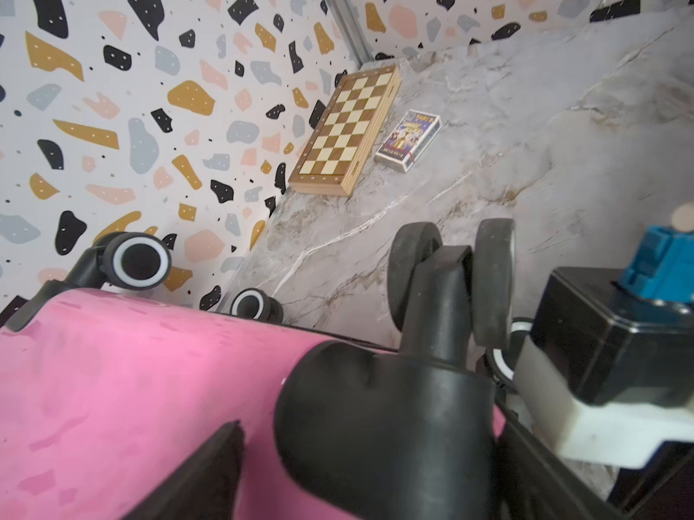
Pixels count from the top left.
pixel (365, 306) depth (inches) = 14
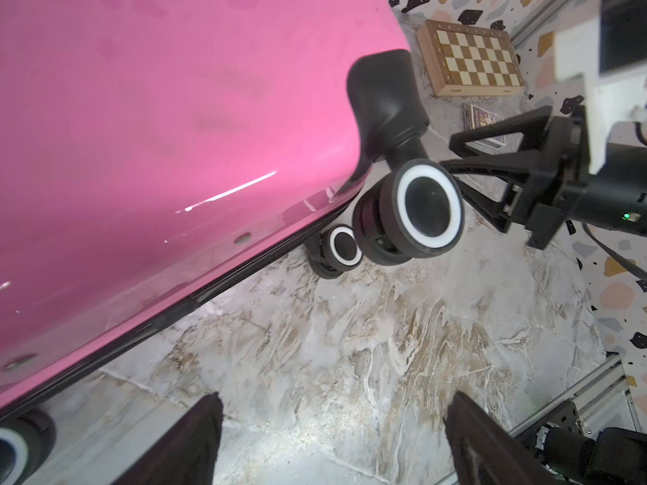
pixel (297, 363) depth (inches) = 13
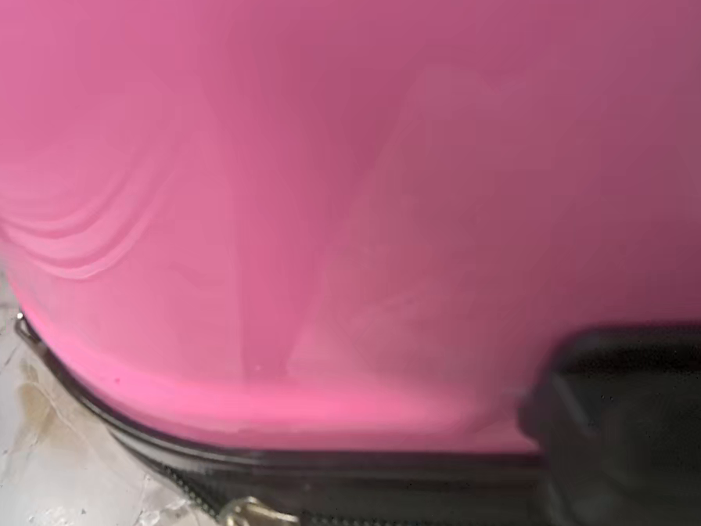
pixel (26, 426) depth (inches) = 9
